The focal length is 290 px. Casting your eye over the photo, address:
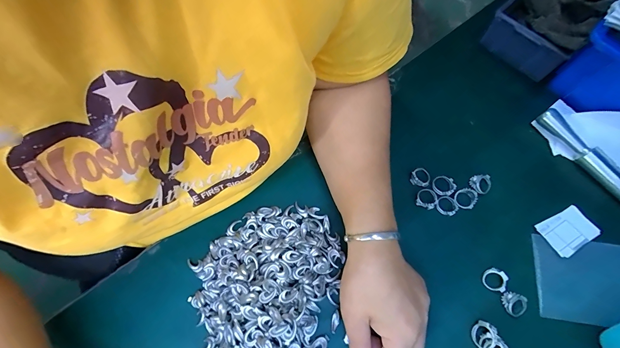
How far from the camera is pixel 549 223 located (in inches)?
12.18

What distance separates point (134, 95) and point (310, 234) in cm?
21.1

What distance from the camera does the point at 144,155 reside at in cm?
18.5

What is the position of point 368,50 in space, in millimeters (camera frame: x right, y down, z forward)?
(50, -105, 249)

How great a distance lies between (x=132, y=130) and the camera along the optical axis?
17.2cm

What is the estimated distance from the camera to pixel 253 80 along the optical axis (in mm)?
186

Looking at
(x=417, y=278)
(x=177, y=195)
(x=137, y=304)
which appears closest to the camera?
(x=177, y=195)

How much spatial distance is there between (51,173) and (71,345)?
218mm

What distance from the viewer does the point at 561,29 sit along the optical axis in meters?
0.341

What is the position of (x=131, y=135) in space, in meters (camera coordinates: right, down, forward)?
(-0.106, -0.023, 0.173)

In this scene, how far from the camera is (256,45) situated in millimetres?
168

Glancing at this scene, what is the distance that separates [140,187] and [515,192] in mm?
376

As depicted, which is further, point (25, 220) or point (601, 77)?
point (601, 77)

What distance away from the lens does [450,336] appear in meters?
0.280

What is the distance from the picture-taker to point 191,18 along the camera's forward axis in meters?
0.151

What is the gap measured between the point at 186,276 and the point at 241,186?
0.127 m

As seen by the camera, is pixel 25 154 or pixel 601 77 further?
pixel 601 77

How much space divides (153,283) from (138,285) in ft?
0.054

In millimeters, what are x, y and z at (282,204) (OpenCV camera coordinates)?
(-31, 34, 330)

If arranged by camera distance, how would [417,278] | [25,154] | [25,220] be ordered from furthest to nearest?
[417,278]
[25,220]
[25,154]

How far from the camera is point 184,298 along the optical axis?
29.9 centimetres
